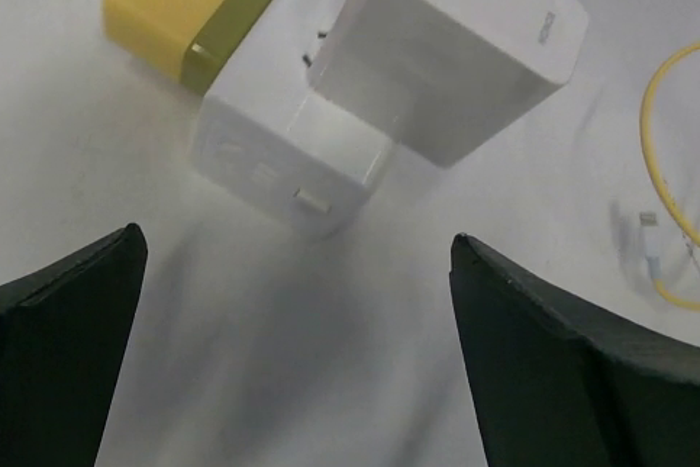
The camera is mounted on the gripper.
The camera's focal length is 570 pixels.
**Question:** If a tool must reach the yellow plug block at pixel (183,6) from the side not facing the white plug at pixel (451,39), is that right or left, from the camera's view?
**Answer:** left

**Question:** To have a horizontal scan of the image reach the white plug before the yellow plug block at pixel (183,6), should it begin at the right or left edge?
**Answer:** right

